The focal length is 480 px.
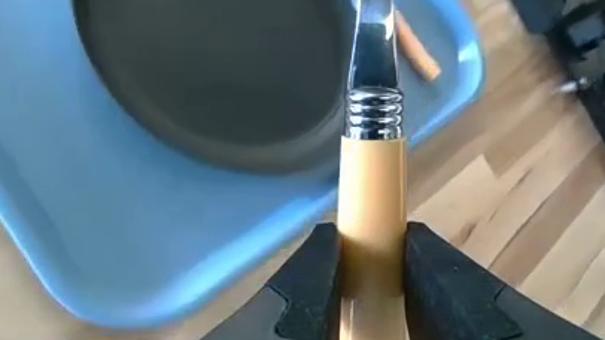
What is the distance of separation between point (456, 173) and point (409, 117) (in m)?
0.078

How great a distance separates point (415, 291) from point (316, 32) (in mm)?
375

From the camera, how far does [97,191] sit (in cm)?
33.6

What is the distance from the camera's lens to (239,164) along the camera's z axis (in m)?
0.351

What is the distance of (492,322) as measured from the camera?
0.063 meters

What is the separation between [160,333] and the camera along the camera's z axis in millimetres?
334

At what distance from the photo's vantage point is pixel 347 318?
0.099 meters

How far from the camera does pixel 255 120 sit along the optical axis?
1.270 ft

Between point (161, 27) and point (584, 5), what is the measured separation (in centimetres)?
49.1

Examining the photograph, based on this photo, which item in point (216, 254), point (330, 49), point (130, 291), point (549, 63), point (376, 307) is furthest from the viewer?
point (549, 63)

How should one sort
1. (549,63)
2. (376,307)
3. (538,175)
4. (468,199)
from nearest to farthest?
(376,307), (468,199), (538,175), (549,63)

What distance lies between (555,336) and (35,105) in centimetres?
35.0

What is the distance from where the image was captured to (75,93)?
0.344m

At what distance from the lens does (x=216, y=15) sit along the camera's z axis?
0.394 m

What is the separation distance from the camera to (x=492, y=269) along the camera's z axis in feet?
1.560

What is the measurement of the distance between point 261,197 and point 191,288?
0.293 ft

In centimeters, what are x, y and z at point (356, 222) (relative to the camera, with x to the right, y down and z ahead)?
(1.1, 1.1, 9.9)

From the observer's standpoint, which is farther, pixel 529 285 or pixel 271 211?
pixel 529 285

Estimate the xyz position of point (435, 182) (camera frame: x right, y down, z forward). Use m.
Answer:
(0.131, 0.012, 0.467)

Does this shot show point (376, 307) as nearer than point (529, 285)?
Yes

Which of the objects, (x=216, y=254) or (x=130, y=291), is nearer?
(x=130, y=291)

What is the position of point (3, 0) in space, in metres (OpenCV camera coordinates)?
(-0.202, -0.115, 0.336)

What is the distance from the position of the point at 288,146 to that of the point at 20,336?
21.7cm
